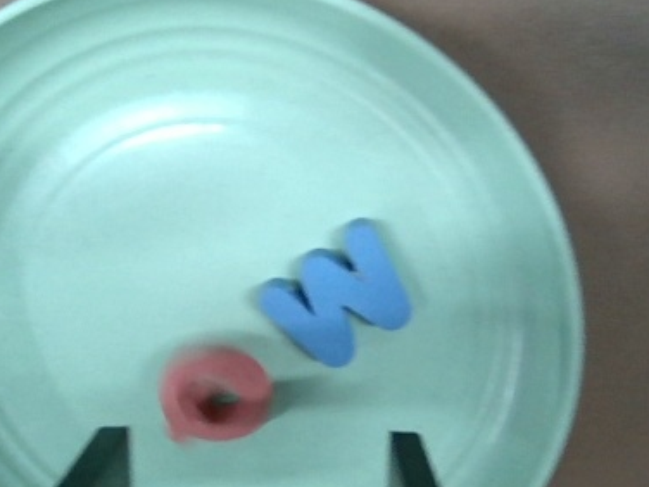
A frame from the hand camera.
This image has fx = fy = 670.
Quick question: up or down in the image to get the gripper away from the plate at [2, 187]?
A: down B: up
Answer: A: down
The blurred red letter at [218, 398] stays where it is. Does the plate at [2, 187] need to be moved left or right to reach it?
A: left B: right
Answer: B: right
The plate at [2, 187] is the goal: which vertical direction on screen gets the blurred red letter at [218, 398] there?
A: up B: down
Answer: A: up
